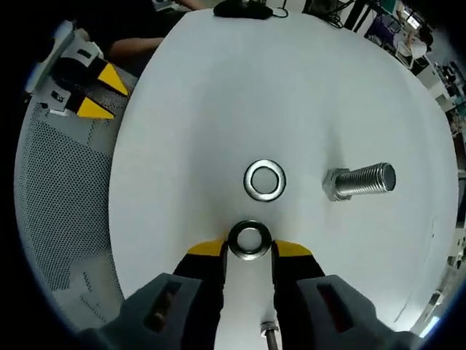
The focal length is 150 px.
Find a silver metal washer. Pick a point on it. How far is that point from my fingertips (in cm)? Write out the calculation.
Where the fingertips would meet: pixel (255, 237), depth ≈ 12.8 cm
Silver metal washer: pixel (269, 164), depth ≈ 12.9 cm
Ahead = object depth - fingertip depth = 12.9 - 12.8 = 0.1 cm
Right of the fingertips ≈ 1.2 cm
Down from the fingertips ≈ -6.4 cm
Distance = √(ahead² + right² + down²) = √(0.1² + 1.2² + (-6.4)²) = 6.5 cm
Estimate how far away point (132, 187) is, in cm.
13.1
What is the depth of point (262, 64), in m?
0.148
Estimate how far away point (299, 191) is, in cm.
12.7
